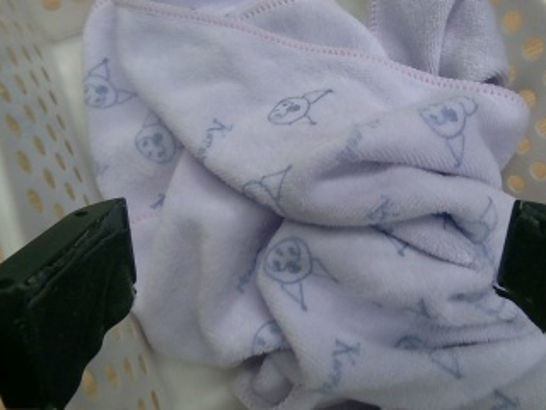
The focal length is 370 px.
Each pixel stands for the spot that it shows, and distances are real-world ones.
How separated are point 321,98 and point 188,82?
6.2cm

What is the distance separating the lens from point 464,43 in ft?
0.533

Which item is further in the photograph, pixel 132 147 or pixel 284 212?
pixel 132 147

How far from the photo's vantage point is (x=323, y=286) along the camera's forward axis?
135 mm

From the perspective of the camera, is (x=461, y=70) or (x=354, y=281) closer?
(x=354, y=281)

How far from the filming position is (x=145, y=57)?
0.181m

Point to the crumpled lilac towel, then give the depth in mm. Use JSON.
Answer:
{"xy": [318, 197], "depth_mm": 126}

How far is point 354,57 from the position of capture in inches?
6.49

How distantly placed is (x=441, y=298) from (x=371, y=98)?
0.084 meters

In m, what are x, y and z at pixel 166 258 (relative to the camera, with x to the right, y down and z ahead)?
(-0.043, 0.022, 0.150)

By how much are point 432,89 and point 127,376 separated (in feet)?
0.546

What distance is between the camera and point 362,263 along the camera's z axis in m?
0.129

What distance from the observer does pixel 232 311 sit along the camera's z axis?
0.138 metres

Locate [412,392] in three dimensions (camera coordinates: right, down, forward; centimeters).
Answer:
(4.7, 6.3, 12.4)

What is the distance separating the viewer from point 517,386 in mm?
129

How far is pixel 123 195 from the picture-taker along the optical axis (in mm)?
185

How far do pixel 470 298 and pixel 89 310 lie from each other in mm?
119

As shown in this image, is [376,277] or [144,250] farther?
[144,250]
